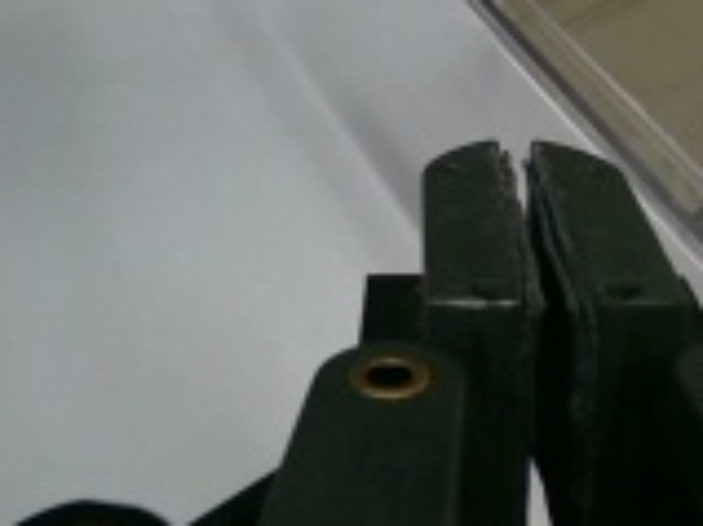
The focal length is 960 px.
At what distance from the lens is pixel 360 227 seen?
0.867 feet

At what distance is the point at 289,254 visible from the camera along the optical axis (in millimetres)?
263

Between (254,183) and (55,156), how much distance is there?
0.06 meters

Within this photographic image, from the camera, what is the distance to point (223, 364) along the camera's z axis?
24.7 centimetres

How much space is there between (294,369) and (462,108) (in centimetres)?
9.5

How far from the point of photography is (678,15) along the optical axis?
0.945ft

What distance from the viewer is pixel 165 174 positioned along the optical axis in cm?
28.5

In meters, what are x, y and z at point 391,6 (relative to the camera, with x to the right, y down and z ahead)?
(0.014, -0.085, 0.313)

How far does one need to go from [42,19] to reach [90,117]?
0.05 metres

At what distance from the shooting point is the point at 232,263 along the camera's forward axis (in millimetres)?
263

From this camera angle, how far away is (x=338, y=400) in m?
0.07

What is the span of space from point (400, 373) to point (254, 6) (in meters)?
0.27

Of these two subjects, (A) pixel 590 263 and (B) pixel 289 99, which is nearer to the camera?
(A) pixel 590 263

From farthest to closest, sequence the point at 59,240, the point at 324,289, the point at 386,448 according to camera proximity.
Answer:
1. the point at 59,240
2. the point at 324,289
3. the point at 386,448

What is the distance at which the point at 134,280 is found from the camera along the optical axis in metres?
0.27

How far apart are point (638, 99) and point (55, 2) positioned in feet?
0.77

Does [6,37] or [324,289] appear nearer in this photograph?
[324,289]

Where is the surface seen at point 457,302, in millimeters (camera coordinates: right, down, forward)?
(9, 3, 78)

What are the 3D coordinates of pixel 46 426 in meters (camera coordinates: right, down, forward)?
(-0.073, 0.039, 0.244)

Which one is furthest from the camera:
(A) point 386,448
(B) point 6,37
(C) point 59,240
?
(B) point 6,37

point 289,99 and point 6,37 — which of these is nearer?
point 289,99

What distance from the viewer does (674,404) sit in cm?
6.8

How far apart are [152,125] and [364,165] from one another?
69 mm
